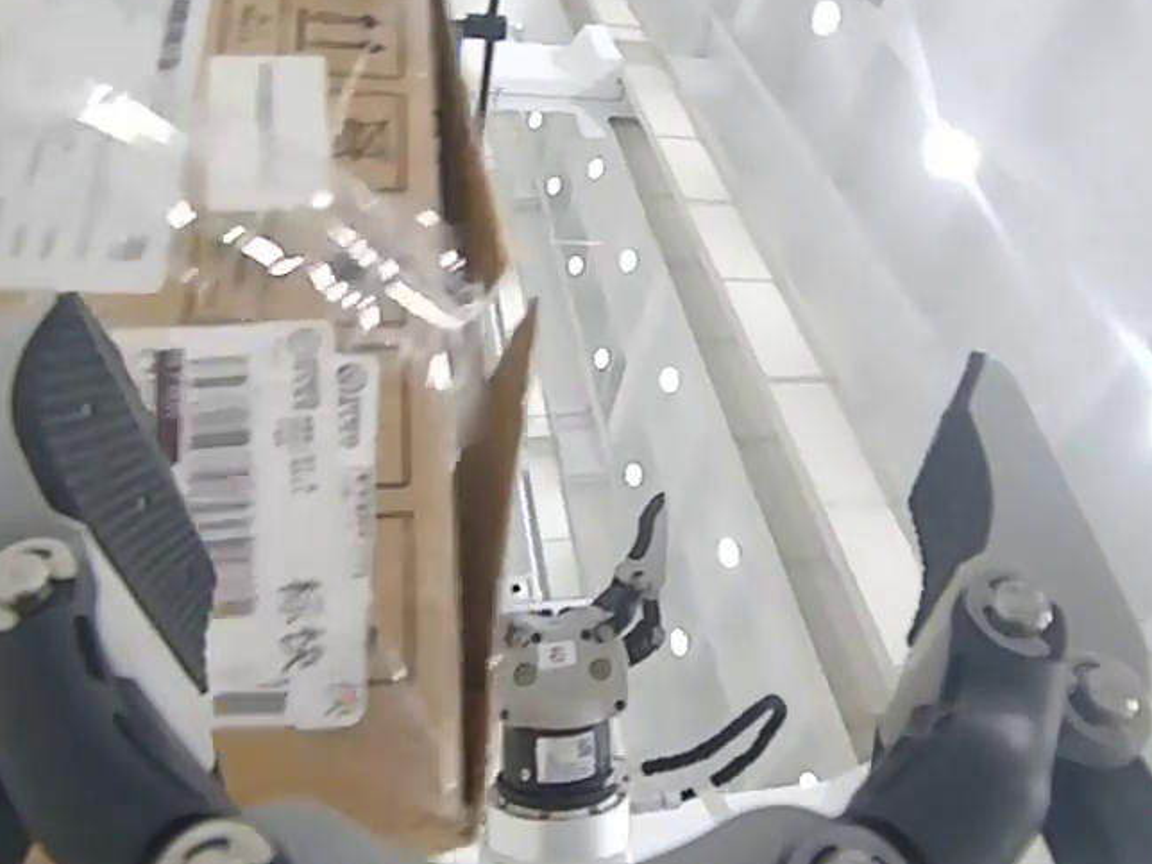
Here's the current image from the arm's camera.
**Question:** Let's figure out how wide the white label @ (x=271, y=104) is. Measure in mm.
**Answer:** approximately 30mm

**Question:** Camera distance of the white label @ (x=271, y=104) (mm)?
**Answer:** approximately 218mm

